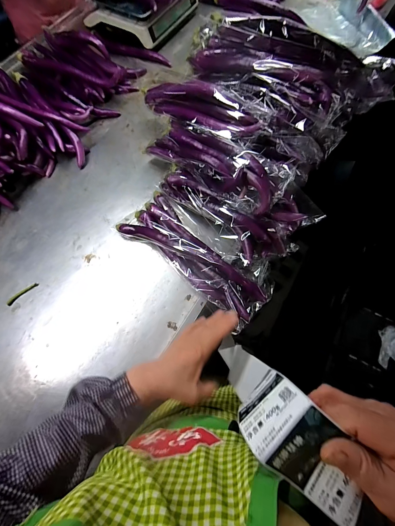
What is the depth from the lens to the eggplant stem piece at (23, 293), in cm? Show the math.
Edges: (6, 305), (36, 282)
True size parallel to the image plane ≈ 9.1 cm
Apparent size = √((36 - 6)² + (305 - 282)²) = 38 px
Focal length ≈ 240 px
Distance = focal length × true size / apparent size = 240 × 9.1 / 38 = 57.5 cm
